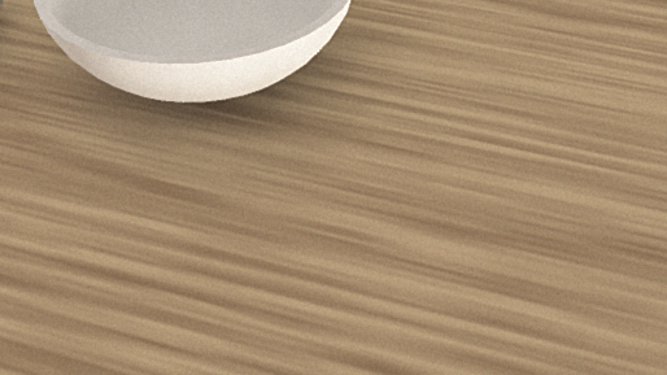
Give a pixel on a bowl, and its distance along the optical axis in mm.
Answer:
(196, 0), 363 mm

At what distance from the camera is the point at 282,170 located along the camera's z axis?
309mm

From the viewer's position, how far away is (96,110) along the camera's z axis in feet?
1.08

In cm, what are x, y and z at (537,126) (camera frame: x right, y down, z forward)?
(4.9, -1.5, 32.1)

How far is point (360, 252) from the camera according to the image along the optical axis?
0.934 feet

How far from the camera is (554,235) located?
0.945ft

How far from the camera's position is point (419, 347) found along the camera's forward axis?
0.26 meters

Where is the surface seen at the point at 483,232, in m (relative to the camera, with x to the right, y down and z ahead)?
(0.033, 0.010, 0.289)

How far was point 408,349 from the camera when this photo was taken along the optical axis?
0.26 m

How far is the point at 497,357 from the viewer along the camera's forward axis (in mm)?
259

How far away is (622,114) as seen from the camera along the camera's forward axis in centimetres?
32.4
